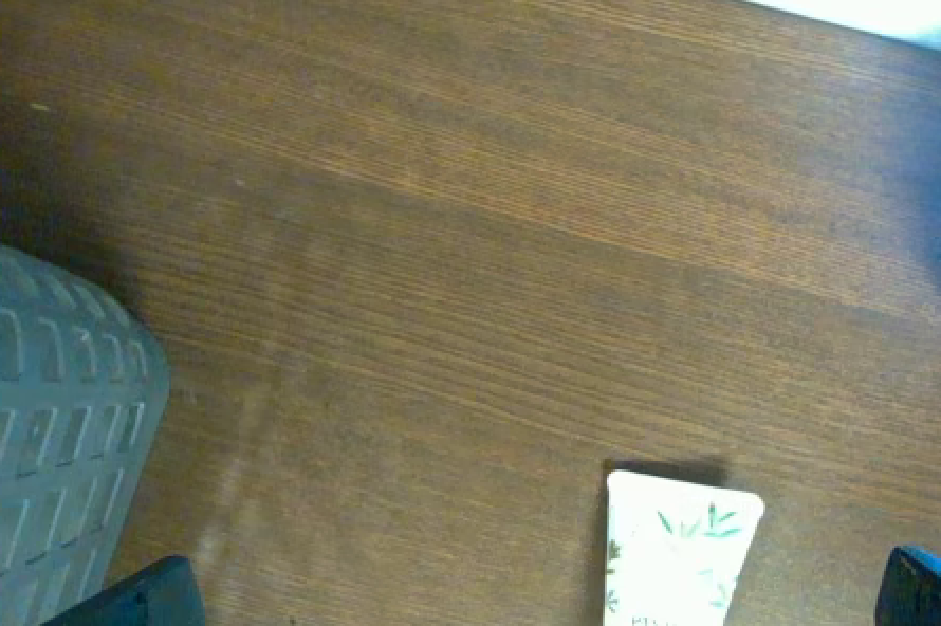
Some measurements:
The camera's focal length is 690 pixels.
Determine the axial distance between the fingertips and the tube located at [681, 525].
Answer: Approx. 19.1 cm.
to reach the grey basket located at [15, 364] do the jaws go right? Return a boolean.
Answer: False
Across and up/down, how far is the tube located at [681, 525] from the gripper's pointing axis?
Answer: Right: 6.6 cm; down: 15.2 cm.
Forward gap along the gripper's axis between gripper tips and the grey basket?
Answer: Approx. 11.9 cm.
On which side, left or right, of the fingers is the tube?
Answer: Right.
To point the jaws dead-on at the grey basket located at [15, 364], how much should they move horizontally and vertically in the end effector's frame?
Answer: Left: 16.7 cm; down: 2.7 cm.
